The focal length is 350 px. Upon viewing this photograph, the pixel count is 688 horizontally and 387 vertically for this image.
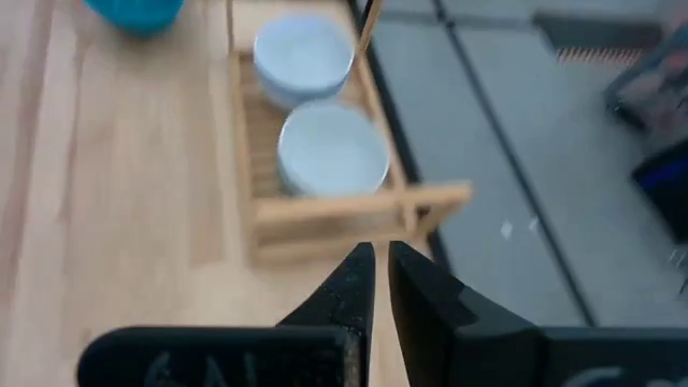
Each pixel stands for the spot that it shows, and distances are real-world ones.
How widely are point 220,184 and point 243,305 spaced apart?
0.180 metres

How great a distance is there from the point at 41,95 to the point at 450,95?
1823 millimetres

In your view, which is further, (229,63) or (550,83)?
(550,83)

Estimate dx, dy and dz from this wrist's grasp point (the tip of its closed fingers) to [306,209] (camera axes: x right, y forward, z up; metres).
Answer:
(-0.049, 0.237, 0.005)

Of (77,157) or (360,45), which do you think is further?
(360,45)

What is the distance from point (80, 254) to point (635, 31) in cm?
379.0

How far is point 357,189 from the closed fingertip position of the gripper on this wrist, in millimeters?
368

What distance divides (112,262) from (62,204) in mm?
107

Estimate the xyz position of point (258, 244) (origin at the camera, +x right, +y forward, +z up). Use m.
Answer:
(-0.121, 0.482, -0.068)

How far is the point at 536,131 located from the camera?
6.492 ft

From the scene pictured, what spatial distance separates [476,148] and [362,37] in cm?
133.3

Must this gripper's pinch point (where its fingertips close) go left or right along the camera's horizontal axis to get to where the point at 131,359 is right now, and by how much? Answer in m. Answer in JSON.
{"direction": "left", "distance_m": 0.032}

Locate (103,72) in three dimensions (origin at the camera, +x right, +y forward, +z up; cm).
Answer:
(-38.6, 54.7, 19.6)

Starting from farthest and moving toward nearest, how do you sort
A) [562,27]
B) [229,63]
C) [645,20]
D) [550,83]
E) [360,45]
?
[645,20] → [562,27] → [550,83] → [360,45] → [229,63]

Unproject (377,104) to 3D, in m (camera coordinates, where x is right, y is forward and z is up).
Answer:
(0.058, 0.635, 0.166)

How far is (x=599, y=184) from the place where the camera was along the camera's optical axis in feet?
6.272

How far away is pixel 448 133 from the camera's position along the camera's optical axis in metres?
1.808

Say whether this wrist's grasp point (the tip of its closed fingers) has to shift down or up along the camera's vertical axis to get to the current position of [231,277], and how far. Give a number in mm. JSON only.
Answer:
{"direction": "down", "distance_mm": 91}

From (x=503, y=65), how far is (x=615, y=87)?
2.622ft

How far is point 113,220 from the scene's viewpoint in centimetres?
45.6

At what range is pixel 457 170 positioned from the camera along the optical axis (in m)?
1.715

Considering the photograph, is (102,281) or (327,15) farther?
(327,15)

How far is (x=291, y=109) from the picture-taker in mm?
533

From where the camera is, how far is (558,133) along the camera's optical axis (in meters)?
2.019

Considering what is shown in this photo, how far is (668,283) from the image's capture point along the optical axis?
1.717 m

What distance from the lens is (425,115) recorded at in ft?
5.996

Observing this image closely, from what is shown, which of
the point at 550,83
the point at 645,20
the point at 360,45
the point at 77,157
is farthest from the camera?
the point at 645,20
